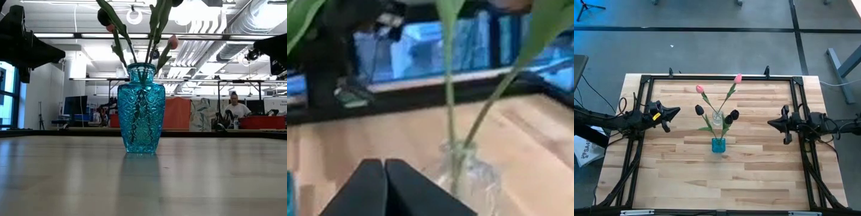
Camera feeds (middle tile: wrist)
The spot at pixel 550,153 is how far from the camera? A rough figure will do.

Approx. 61 cm.

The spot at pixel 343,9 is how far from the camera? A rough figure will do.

Approx. 53 cm.

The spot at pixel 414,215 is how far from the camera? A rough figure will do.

Approx. 8 cm.

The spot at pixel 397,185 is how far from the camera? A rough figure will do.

Approx. 9 cm.

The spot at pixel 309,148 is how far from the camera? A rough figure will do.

Approx. 66 cm.

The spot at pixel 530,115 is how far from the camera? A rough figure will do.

Approx. 74 cm.

